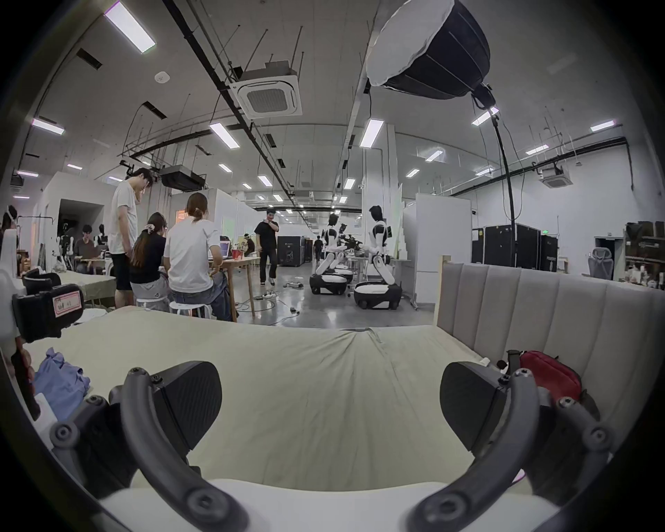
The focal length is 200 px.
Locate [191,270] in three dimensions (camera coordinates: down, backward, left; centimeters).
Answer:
(3.0, -117.0, 100.4)

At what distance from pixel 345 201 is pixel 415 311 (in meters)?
6.046

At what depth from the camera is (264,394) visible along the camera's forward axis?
0.436 m

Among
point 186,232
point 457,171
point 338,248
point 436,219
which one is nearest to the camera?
point 186,232

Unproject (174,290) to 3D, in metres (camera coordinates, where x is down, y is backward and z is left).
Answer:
(0.174, -1.144, 1.167)

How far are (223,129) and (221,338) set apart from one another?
14.147 feet

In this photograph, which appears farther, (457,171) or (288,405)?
(457,171)

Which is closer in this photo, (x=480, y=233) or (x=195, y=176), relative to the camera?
(x=480, y=233)

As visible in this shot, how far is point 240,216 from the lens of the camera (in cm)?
710.6

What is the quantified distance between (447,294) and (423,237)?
2128 millimetres

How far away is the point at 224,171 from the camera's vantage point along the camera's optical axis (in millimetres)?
6648

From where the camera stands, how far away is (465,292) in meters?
0.720

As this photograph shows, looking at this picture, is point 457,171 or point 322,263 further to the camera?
point 457,171

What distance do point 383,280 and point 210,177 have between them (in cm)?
736.4

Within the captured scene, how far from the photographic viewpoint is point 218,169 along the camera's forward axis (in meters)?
6.424

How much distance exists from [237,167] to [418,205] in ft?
23.097

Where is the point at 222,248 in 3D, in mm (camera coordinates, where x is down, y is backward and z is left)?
(-188, -1811, 1130)

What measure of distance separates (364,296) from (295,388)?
7.713 ft

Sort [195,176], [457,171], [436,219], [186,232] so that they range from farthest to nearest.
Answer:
[457,171] → [195,176] → [436,219] → [186,232]

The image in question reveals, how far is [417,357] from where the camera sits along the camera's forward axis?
25.14 inches

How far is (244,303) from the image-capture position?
279.6 cm

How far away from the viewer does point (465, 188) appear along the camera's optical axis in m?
6.478

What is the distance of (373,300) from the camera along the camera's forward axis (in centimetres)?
273.2
